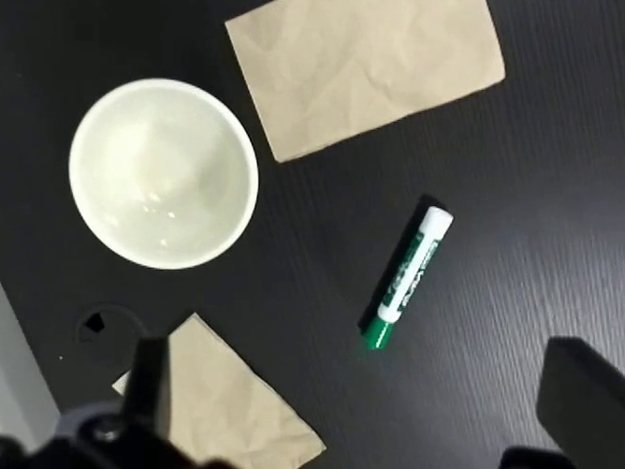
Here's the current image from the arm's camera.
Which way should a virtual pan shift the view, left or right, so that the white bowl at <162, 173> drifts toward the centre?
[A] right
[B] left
B
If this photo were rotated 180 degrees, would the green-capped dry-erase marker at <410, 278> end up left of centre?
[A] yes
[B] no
A
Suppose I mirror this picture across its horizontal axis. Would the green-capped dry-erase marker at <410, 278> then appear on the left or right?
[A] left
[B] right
B
